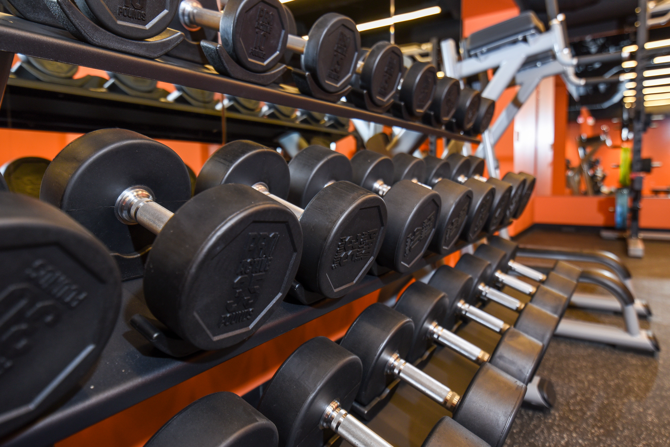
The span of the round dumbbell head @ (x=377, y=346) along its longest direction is 157 mm.
